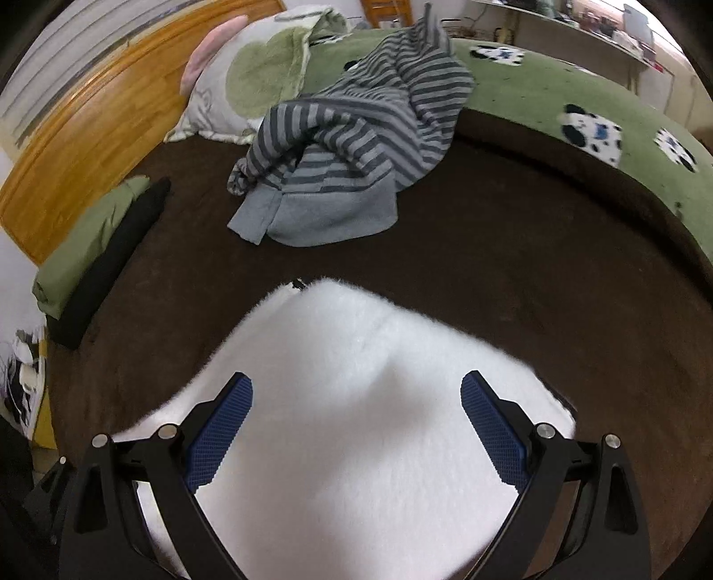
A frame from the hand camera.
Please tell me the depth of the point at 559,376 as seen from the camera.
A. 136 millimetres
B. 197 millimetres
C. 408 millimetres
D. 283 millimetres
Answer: B
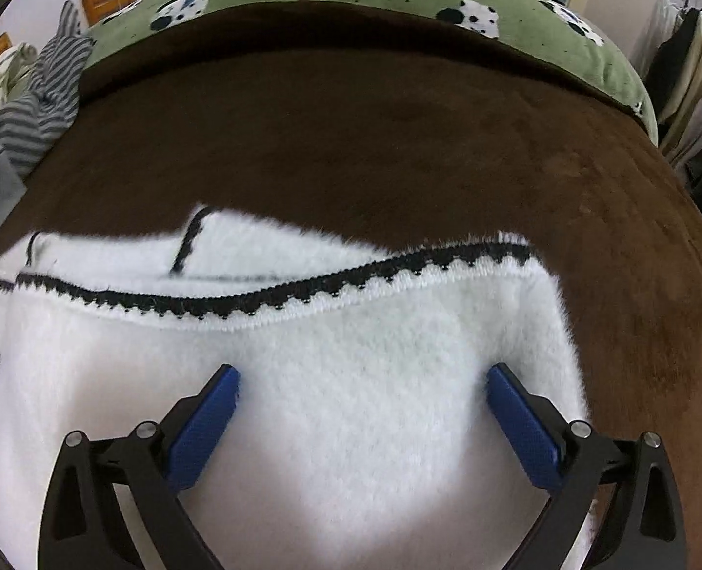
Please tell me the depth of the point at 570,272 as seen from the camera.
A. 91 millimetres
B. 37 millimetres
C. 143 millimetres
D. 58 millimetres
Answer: C
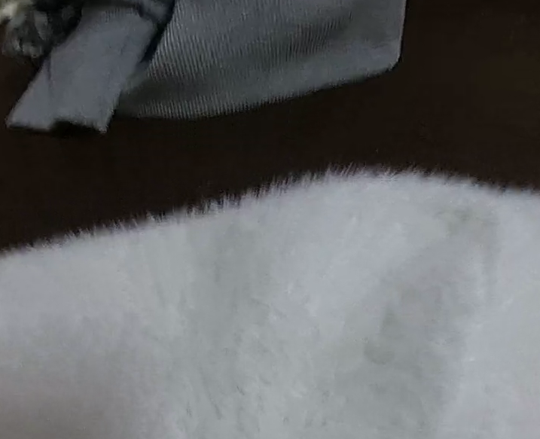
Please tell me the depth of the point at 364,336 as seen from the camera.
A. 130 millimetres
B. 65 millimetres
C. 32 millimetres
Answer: A
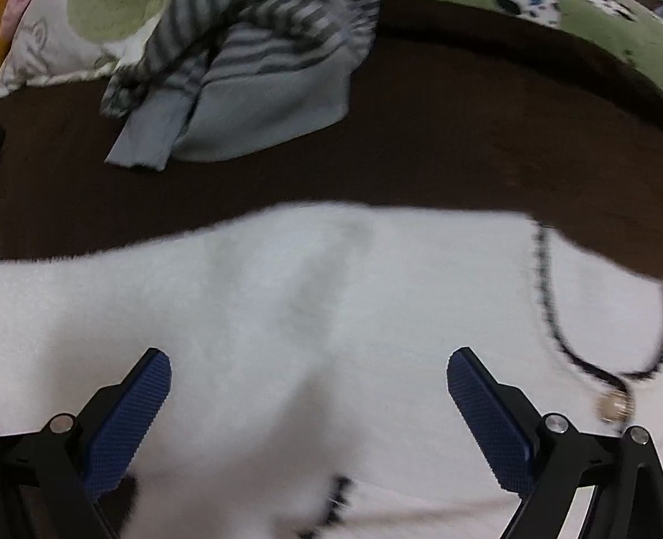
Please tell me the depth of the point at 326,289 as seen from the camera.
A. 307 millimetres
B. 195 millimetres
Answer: B
